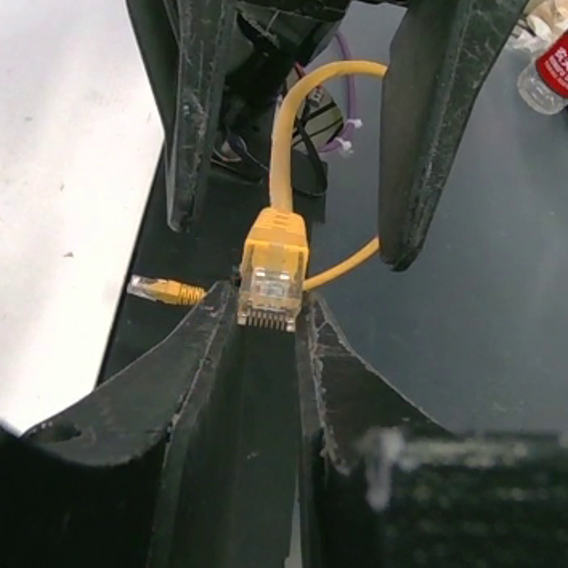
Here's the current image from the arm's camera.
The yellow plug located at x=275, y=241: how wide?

13 millimetres

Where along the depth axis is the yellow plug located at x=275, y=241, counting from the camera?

142 millimetres

